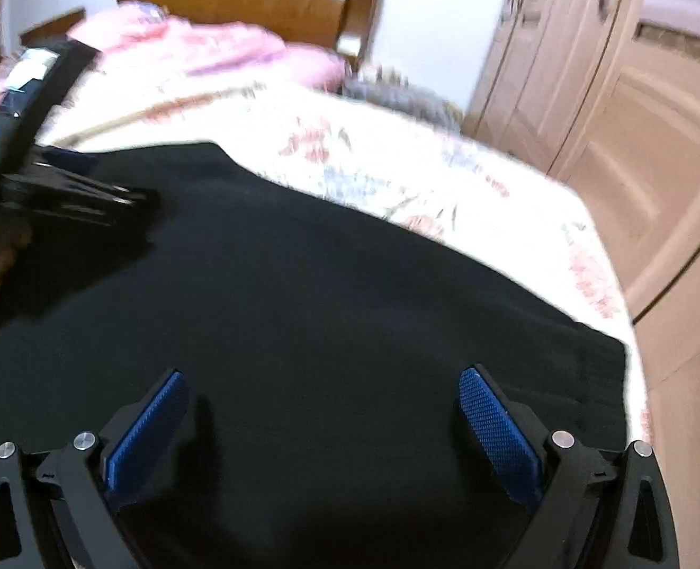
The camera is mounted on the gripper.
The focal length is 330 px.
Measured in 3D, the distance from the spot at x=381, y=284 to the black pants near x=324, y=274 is three centimetres.
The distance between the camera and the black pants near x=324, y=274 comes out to nineteen centimetres.
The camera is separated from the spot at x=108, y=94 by thirty-nine centimetres.
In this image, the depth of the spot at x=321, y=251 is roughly twenty centimetres.
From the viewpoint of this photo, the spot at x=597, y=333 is seventeen centimetres away.
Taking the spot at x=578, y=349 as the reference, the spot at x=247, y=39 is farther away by eighty-seven centimetres.
